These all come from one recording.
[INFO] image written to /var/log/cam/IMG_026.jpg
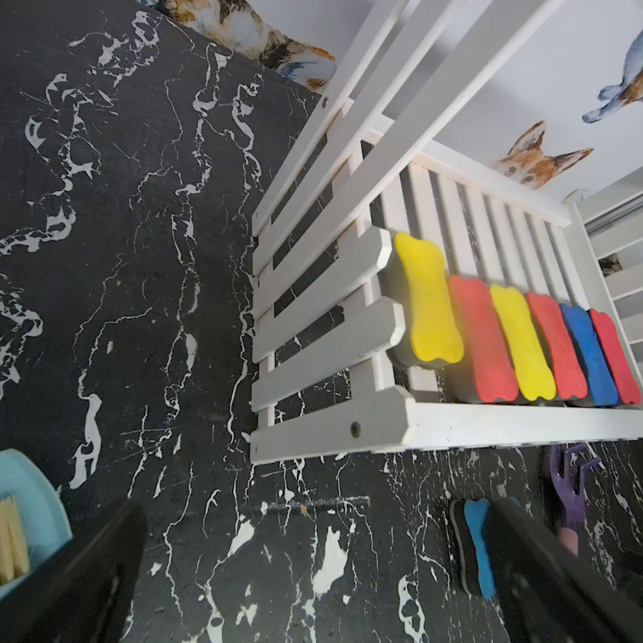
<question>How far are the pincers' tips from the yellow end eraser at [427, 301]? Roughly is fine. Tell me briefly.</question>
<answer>My estimate: 0.12 m.</answer>
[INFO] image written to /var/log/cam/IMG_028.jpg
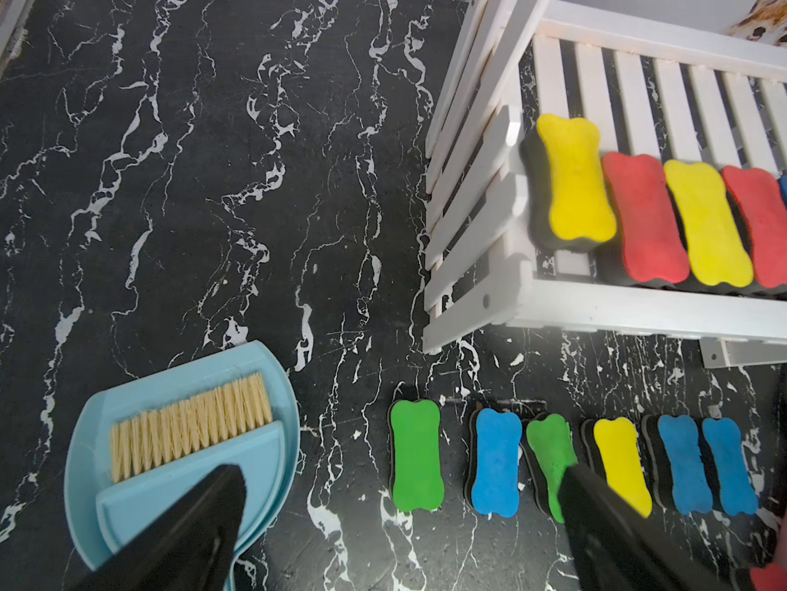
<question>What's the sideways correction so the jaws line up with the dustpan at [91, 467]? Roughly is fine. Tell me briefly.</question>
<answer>About 0.21 m left, I think.</answer>
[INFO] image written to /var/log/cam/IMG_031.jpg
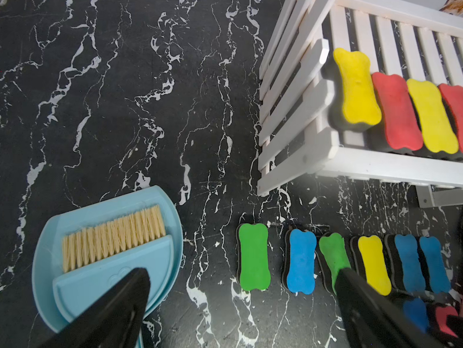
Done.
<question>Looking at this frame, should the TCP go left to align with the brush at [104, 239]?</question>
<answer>Yes.</answer>
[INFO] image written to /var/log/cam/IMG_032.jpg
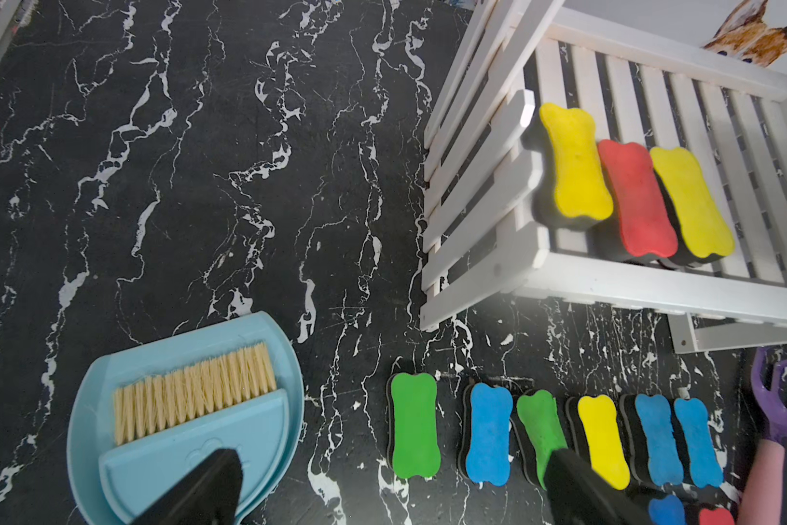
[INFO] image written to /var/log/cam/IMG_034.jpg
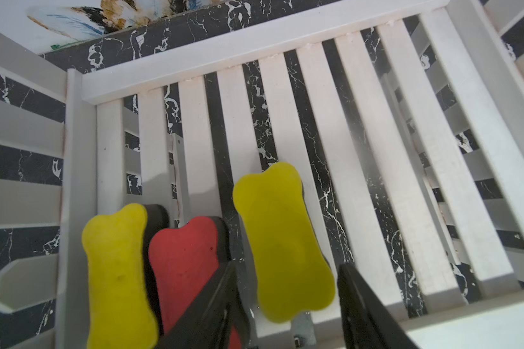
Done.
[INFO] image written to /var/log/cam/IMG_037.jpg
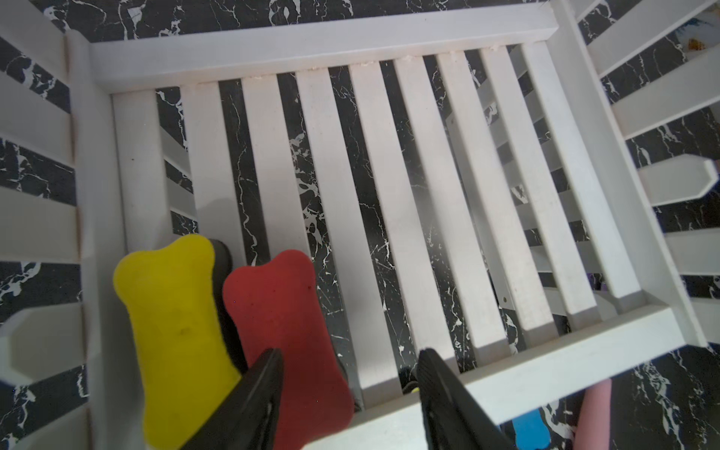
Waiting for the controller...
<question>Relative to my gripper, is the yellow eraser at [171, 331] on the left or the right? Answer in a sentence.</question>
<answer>That's left.</answer>
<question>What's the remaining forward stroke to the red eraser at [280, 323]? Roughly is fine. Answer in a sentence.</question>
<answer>That'd be 0.01 m.</answer>
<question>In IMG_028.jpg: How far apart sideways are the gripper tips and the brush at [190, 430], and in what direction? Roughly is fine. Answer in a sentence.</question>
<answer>My estimate is 0.15 m left.</answer>
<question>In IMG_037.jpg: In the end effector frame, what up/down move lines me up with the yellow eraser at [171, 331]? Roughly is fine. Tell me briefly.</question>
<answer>Just 0.01 m up.</answer>
